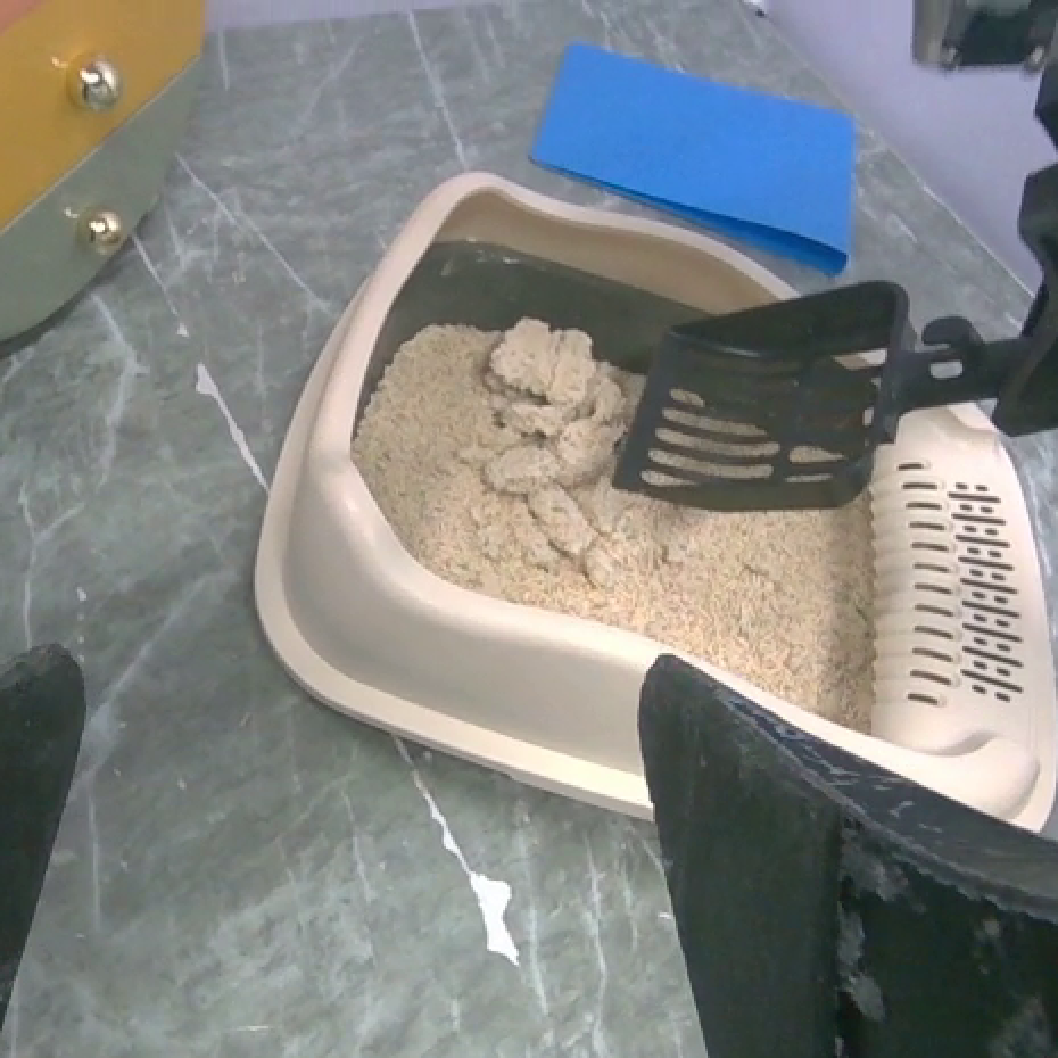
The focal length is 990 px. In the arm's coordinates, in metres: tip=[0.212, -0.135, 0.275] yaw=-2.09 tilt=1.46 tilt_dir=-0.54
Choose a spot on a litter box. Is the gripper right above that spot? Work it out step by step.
Litter box: pixel (497, 681)
Spot straight below the gripper: (224, 973)
Offset right in the image ≈ 0.086 m
Offset up in the image ≈ 0.095 m
Image right, in the arm's axes = (cos(yaw), sin(yaw)) = (cos(-2.09), sin(-2.09)) = (-0.496, -0.868)
Image up, in the arm's axes = (-sin(yaw), cos(yaw)) = (0.868, -0.496)
Move = offset right · image right + offset up · image up = 0.086 · (-0.496, -0.868) + 0.095 · (0.868, -0.496) = (0.040, -0.122) m
Target = tip + move = (0.212, -0.135) + (0.040, -0.122) = (0.252, -0.257) m
Distance to move = √(0.040² + (-0.122)²) = 0.128 m
Lined up (within 0.02 m)? 0.128 ≥ 0.02, so no
